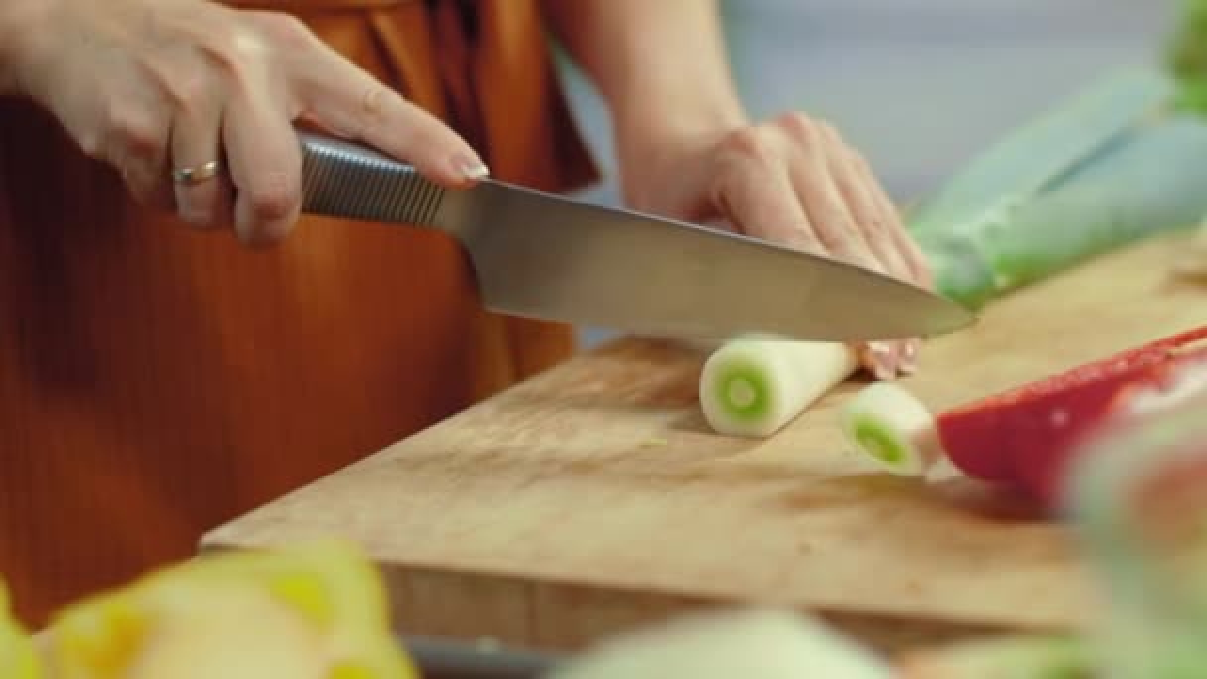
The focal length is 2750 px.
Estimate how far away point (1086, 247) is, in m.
1.29
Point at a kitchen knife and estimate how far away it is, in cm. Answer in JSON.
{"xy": [622, 263], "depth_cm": 105.2}
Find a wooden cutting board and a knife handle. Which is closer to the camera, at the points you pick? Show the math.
Wooden cutting board: pixel (719, 507), depth: about 92.8 cm
Knife handle: pixel (364, 185), depth: about 102.4 cm
Compare the depths: 92.8 < 102.4
Closer to the camera: wooden cutting board
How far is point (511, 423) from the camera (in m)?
1.04
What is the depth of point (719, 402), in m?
1.03
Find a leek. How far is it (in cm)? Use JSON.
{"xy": [1043, 151], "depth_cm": 134.7}
